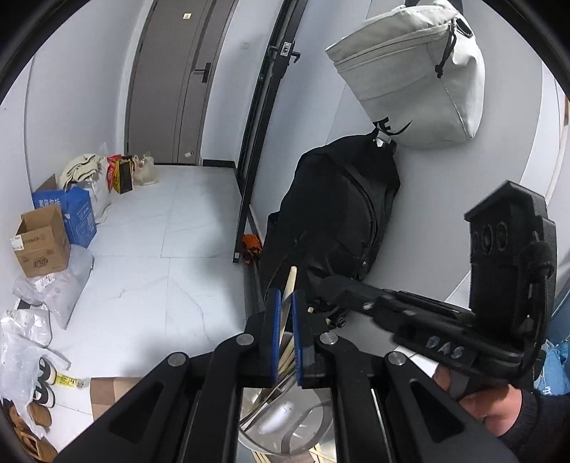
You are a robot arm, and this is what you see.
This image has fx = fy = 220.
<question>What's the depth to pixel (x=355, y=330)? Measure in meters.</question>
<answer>0.478</answer>
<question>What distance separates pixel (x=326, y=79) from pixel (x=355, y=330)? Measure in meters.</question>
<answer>0.771</answer>
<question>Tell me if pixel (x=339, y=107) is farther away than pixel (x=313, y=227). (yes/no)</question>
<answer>Yes</answer>
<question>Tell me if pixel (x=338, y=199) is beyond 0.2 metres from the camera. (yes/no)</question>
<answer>Yes</answer>
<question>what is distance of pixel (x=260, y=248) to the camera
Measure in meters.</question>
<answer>1.107</answer>
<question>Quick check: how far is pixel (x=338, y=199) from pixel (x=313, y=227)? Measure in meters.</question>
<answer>0.074</answer>
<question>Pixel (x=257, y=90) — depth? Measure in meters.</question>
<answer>1.549</answer>
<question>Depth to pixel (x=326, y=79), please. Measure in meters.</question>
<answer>0.583</answer>
